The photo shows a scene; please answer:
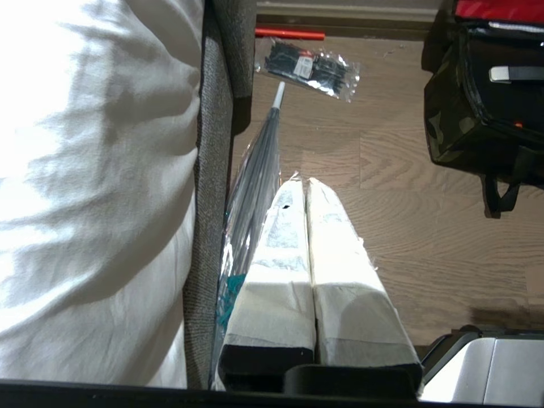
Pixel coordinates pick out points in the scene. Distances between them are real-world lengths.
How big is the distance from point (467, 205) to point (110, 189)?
72.5 centimetres

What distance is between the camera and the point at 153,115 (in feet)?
0.939

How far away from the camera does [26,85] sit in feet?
0.587

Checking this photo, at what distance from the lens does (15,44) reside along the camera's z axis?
0.180 meters

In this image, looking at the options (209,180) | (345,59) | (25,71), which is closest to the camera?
(25,71)

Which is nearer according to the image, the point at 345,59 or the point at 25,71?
the point at 25,71

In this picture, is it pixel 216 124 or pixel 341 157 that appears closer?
pixel 216 124

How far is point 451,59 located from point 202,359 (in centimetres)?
68.8

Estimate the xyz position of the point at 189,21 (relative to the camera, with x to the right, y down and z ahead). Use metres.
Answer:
(-0.083, -0.182, 0.368)

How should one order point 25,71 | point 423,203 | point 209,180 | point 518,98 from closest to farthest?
point 25,71, point 209,180, point 518,98, point 423,203

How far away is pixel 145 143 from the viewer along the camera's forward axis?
0.279 meters

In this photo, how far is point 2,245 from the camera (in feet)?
0.522

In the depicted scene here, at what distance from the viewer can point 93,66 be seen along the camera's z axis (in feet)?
0.681

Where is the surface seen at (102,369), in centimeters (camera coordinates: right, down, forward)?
(-9.7, 9.5, 20.5)

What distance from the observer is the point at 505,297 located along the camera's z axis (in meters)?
0.696

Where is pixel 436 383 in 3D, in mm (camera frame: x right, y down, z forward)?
(191, 210, 423)

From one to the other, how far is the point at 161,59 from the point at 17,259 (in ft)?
0.625

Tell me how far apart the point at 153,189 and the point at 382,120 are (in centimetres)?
64.3

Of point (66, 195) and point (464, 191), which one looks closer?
point (66, 195)

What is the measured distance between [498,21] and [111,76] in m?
0.733

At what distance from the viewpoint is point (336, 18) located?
813mm

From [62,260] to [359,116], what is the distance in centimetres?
72.7

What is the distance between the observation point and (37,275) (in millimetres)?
168
